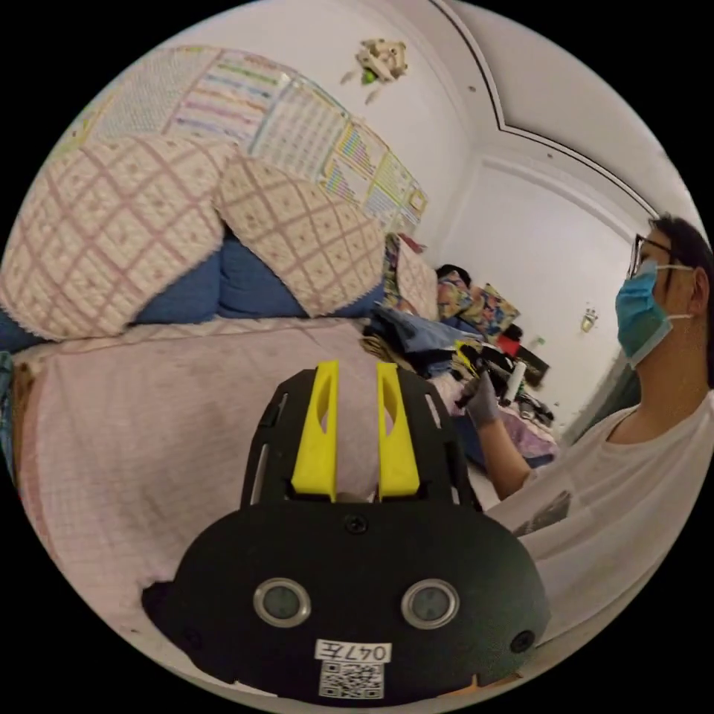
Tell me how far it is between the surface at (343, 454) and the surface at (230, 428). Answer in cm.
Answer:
36.2 cm.
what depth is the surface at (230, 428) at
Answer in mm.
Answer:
535 mm.
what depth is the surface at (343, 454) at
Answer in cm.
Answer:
64.4 cm.
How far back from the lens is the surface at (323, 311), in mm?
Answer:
1448 mm.
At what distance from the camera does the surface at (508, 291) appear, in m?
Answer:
3.087 m.
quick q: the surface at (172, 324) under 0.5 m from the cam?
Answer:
No.
